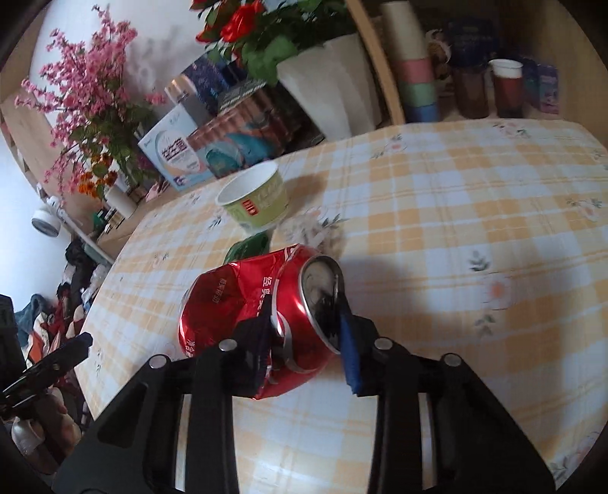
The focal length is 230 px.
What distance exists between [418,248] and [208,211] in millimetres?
349

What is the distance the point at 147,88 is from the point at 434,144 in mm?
1089

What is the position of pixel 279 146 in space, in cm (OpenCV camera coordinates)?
(-5.2, -19.8, 44.8)

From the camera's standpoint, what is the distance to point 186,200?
1.658 feet

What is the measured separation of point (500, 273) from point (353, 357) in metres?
0.141

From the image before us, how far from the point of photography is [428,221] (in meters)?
0.188

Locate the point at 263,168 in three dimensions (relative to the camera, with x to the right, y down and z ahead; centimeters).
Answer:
(-5.1, -9.3, 27.8)

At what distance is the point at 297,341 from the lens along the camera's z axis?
9.2cm

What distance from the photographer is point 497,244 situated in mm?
141

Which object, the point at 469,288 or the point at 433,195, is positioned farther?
the point at 433,195

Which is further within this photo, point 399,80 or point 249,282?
point 399,80

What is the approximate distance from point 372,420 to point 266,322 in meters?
0.097

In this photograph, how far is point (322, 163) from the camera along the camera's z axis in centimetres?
33.0

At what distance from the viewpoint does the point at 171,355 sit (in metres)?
0.210

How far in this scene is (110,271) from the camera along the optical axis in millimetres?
509

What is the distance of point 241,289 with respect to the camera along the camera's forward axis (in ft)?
0.483

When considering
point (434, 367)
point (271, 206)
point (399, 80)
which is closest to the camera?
point (434, 367)

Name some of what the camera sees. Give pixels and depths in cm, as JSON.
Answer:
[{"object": "upright green paper cup", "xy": [258, 203], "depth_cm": 24.3}, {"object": "crushed red can", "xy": [228, 296], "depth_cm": 14.2}, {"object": "green wrapper", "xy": [251, 245], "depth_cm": 24.6}]
